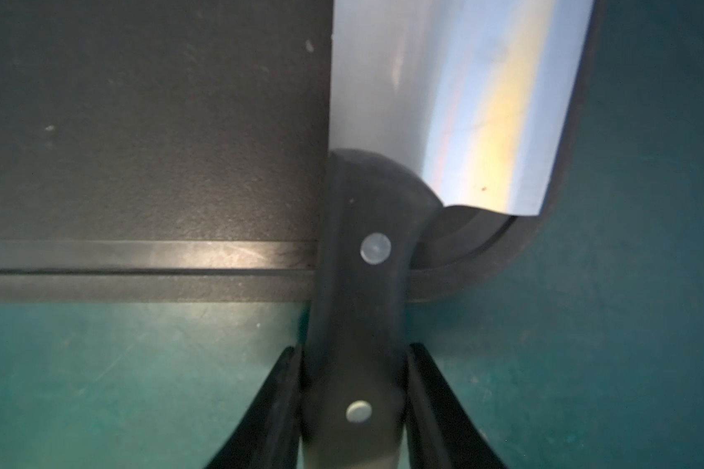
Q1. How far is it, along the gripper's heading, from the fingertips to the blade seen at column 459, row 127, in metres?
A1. 0.014

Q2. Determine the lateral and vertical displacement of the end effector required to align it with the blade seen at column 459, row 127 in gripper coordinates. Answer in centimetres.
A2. 2.6 right, then 7.4 up

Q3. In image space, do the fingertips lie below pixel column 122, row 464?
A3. no

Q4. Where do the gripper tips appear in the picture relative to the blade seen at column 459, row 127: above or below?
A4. below

